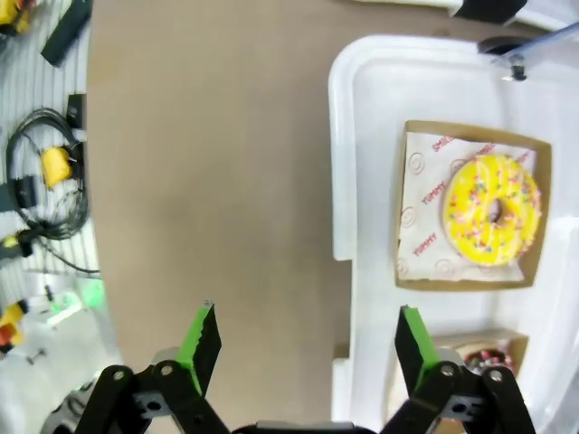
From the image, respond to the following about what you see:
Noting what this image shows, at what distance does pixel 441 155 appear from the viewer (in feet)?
0.826

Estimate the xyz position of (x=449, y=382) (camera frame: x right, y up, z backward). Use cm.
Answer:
(4.9, -4.9, -8.5)

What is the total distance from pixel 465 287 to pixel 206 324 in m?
0.221

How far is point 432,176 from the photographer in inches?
10.12

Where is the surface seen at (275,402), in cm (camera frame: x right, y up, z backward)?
(-1.7, -20.1, -33.2)

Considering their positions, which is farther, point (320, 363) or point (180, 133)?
point (320, 363)

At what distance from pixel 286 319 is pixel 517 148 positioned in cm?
27.1

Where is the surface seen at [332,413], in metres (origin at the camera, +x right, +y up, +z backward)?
(0.043, -0.194, -0.296)

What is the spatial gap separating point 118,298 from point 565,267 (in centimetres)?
49.4

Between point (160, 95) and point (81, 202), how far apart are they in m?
0.294

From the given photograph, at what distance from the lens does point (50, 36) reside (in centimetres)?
39.8

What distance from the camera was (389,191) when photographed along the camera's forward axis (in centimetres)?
26.3

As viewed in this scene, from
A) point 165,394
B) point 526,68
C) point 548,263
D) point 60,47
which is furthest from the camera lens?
point 60,47

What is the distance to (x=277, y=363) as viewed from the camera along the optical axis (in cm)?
31.9

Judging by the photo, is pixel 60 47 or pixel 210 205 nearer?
pixel 210 205

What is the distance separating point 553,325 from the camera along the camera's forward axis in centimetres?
27.2

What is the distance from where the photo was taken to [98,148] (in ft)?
0.963

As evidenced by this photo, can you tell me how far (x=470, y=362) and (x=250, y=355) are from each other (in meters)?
0.221

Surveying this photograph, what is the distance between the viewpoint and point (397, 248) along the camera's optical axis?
26.3cm

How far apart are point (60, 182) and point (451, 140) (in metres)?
0.550

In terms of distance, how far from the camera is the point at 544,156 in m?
0.222

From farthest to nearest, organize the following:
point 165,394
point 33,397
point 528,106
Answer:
point 33,397
point 528,106
point 165,394

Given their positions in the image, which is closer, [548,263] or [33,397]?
[548,263]
